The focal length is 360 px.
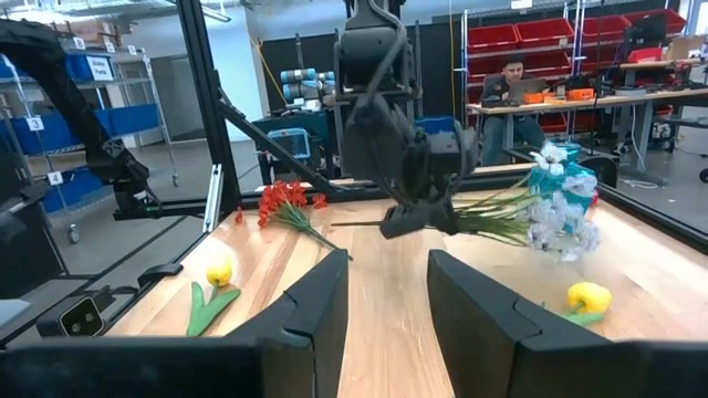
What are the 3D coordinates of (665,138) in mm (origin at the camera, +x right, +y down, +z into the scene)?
(3157, -631, 3611)

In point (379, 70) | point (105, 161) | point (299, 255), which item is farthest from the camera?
point (105, 161)

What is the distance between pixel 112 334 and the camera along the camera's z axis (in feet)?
1.301

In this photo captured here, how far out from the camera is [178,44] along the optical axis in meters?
4.649

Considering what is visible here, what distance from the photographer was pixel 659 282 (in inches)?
15.44

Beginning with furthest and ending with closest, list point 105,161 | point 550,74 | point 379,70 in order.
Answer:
point 550,74, point 105,161, point 379,70

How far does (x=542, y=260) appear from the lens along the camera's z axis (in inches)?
18.20

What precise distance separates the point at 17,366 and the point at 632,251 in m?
0.579

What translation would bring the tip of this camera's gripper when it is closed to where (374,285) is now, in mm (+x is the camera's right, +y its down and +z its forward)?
(13, 88, 338)

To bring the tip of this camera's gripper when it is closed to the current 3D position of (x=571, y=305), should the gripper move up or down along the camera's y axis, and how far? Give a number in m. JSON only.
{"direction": "down", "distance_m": 0.089}

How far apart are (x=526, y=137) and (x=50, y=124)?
13.719ft

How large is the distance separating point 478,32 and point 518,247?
377.7cm

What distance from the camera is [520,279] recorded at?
42.7 centimetres

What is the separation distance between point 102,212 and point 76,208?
1.037 ft

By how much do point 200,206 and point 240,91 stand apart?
176.45 inches

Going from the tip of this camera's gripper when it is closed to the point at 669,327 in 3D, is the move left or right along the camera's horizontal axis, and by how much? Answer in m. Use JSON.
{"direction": "right", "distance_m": 0.281}

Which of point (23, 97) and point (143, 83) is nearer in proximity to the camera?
point (23, 97)

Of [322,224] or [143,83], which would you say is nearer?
[322,224]

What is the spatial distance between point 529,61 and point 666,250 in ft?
12.325

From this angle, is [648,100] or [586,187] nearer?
[586,187]

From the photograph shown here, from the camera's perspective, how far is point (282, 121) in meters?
2.838

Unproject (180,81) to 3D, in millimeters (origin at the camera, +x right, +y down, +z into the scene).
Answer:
(-2324, -1587, 4728)

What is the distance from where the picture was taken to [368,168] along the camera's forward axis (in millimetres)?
341

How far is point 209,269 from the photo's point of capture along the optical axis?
1.567 ft

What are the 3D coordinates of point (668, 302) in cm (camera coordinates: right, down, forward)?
(31.9, 10.4, 36.2)

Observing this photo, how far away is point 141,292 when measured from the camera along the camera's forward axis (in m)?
0.480

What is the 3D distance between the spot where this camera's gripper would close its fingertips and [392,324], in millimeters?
288
